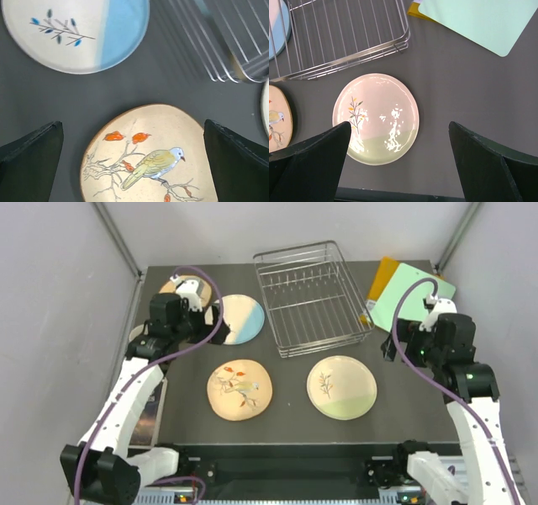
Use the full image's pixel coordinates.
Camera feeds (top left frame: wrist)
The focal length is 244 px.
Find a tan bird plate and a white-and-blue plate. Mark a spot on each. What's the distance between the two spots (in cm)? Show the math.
Tan bird plate: at (149, 173), depth: about 35.2 cm
White-and-blue plate: at (75, 7), depth: about 35.6 cm
Offset across the image: about 26.5 cm
Depth offset = 35.6 - 35.2 = 0.4 cm
Straight-line distance = sqrt(offset across the image^2 + depth offset^2) = sqrt(26.5^2 + 0.4^2) = 26.5 cm
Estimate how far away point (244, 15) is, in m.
0.420
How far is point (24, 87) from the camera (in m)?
0.335
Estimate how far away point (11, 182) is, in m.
0.089
